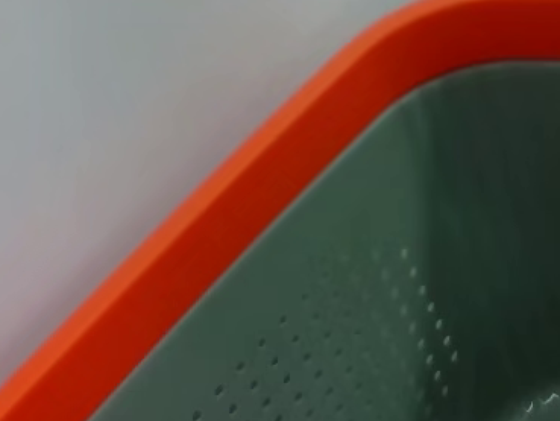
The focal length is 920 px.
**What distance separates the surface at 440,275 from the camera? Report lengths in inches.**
The camera is 13.3 in from the surface at 440,275.

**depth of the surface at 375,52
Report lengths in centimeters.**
It's 28.4 cm away.

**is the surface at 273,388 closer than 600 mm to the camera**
Yes.

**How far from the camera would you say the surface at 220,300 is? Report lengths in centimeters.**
It's about 27.3 cm away.

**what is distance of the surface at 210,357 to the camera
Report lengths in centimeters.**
Roughly 27.7 cm from the viewpoint.

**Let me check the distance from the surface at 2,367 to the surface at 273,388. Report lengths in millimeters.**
~86 mm

